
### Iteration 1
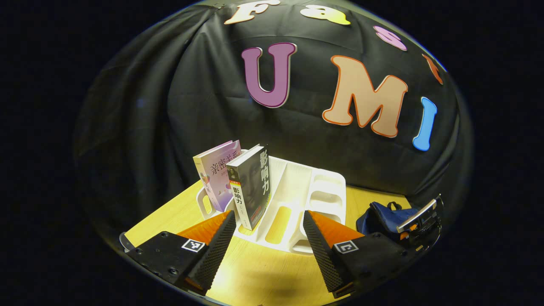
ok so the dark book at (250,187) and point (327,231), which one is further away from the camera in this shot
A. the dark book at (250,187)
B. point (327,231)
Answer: A. the dark book at (250,187)
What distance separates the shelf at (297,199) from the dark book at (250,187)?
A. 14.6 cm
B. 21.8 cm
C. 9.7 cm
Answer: B. 21.8 cm

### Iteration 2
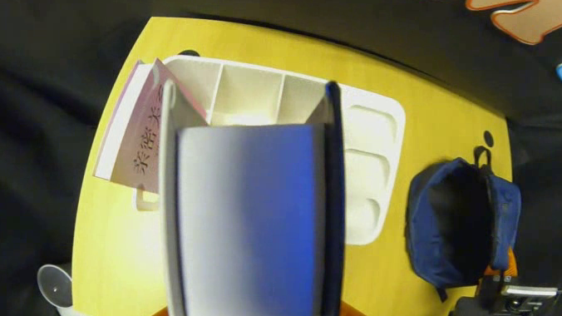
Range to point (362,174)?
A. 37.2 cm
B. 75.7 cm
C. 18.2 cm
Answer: A. 37.2 cm
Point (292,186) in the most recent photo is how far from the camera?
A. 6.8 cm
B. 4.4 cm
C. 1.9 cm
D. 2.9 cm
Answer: A. 6.8 cm
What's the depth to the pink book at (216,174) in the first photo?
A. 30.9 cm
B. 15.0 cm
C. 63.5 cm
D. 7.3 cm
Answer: A. 30.9 cm
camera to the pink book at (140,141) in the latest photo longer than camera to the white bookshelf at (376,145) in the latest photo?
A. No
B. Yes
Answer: A. No
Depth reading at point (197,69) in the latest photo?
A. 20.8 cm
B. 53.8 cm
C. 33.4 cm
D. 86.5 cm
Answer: C. 33.4 cm
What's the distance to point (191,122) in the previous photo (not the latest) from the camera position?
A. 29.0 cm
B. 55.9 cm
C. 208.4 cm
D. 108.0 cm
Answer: B. 55.9 cm
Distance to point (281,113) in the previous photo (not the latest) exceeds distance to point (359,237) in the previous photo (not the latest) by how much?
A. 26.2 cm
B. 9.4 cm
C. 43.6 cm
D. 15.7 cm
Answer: C. 43.6 cm
